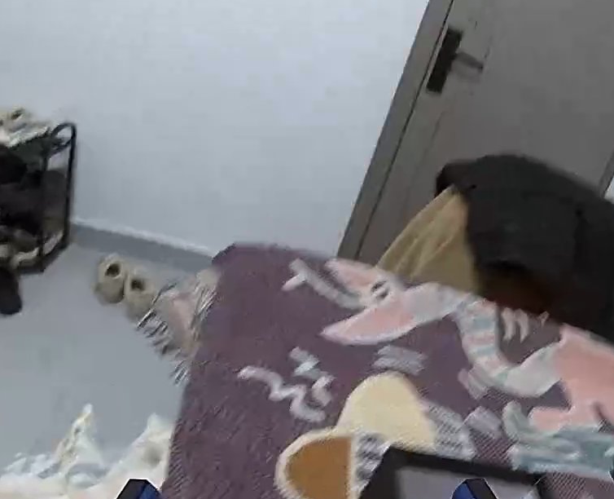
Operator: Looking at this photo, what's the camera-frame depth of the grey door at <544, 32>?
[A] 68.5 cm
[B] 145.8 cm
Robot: B
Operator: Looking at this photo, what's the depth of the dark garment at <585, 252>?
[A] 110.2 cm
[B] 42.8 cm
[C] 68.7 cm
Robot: C
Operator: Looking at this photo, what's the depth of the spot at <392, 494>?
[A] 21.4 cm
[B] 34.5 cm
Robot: A
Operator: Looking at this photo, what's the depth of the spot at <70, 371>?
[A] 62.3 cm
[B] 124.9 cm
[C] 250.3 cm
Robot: B
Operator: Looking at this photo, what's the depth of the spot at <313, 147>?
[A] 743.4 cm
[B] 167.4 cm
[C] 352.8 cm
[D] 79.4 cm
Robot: B
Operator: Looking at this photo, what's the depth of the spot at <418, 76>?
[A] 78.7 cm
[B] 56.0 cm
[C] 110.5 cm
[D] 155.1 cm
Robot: D
